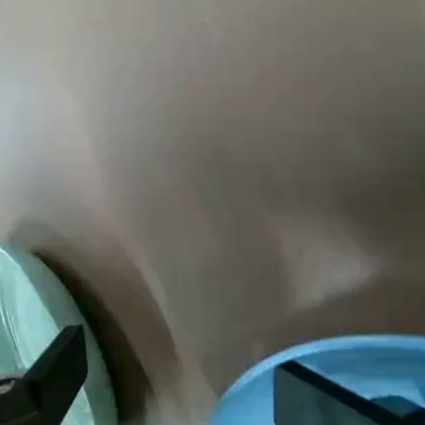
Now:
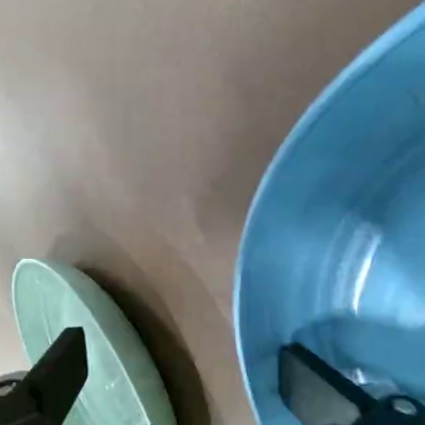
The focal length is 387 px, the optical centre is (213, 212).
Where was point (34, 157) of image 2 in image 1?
[1, 143]
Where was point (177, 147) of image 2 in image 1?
[132, 155]
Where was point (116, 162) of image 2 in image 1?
[78, 160]
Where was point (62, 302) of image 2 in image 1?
[16, 286]
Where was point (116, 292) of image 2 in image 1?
[70, 279]
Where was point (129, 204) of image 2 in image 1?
[87, 200]
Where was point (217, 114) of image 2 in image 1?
[168, 132]
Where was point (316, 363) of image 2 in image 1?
on the gripper
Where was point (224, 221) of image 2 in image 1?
[168, 226]
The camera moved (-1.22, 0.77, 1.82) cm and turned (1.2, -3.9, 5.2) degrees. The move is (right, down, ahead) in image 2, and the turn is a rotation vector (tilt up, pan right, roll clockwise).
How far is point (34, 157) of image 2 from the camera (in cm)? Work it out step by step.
Match in image 1: (1, 143)
Lens distortion: small
Without the rotation = (1, 143) rotated by (-1.2, 3.9, -5.2) degrees = (30, 171)
Disparity in y = 171 - 157 = 14 px
Pixels from centre = 171 - 212 = -41 px
Depth = (focal length · move down - pixels from centre · move ahead) / disparity = (387 · 0.77 - (-41) · 1.82) / 14 = (297.99 - (-74.62)) / 14 = 372.61 / 14 = 26.6 cm
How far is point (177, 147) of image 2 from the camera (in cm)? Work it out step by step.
Match in image 1: (132, 155)
Lens distortion: small
Without the rotation = (132, 155) rotated by (-1.2, 3.9, -5.2) degrees = (155, 170)
Disparity in y = 170 - 147 = 23 px
Pixels from centre = 170 - 212 = -42 px
Depth = (focal length · move down - pixels from centre · move ahead) / disparity = (387 · 0.77 - (-42) · 1.82) / 23 = (297.99 - (-76.44)) / 23 = 374.43 / 23 = 16.3 cm
